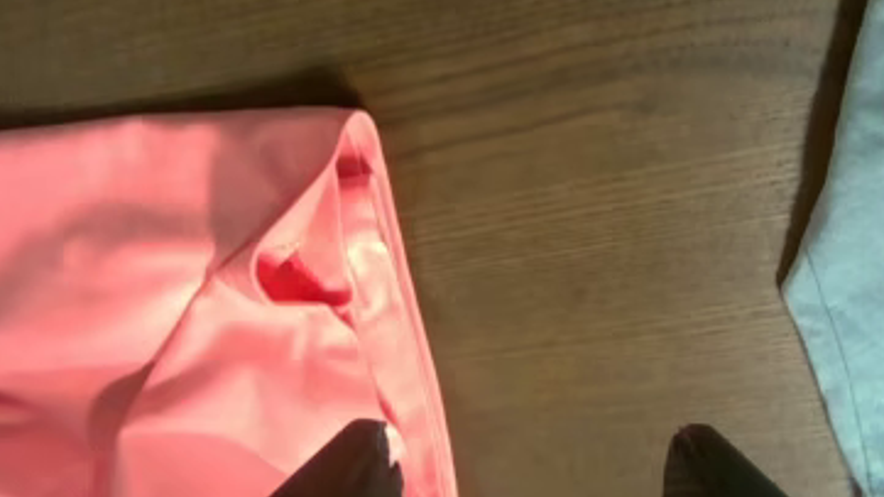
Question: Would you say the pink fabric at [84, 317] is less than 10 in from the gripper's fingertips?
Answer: yes

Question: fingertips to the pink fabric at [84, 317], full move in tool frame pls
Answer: 5.2 in left, then 2.6 in down, then 4.9 in forward

